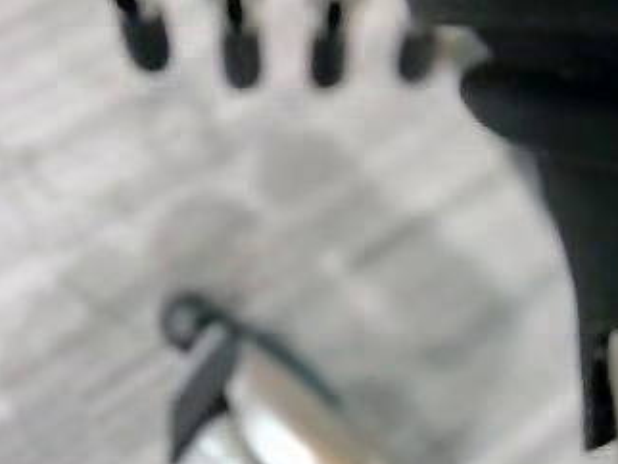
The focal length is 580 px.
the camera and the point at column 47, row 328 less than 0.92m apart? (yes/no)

Yes

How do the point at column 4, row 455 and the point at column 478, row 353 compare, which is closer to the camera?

Should be the point at column 4, row 455.

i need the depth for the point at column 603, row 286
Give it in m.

It's roughly 0.080m from the lens.

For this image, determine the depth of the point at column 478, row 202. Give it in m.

About 0.596m.

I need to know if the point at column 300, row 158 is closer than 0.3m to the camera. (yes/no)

No

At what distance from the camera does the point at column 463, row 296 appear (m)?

Maybe 0.581m.

